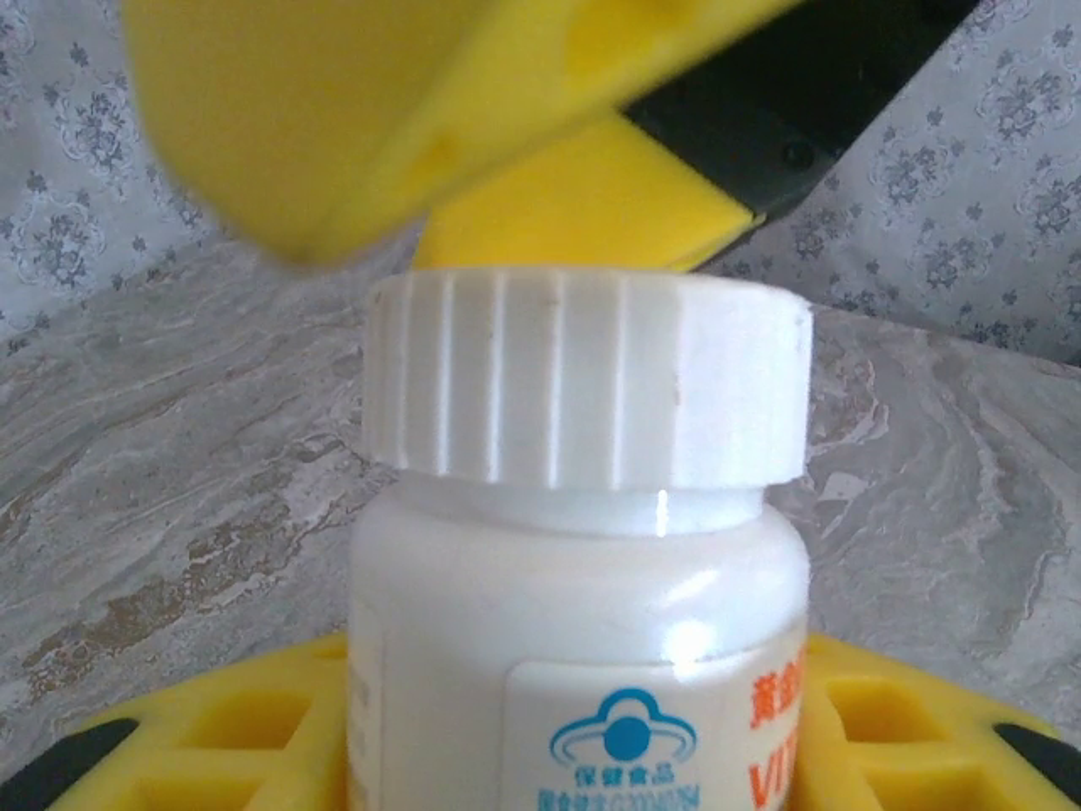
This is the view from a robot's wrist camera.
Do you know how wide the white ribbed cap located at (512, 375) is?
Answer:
approximately 15 millimeters
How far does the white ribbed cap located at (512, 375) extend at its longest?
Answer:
approximately 37 millimeters
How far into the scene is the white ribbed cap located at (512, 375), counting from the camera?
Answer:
approximately 46 millimeters
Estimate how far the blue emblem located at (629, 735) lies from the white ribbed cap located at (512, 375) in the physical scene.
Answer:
approximately 26 millimeters
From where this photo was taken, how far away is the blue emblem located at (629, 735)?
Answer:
approximately 46 millimeters
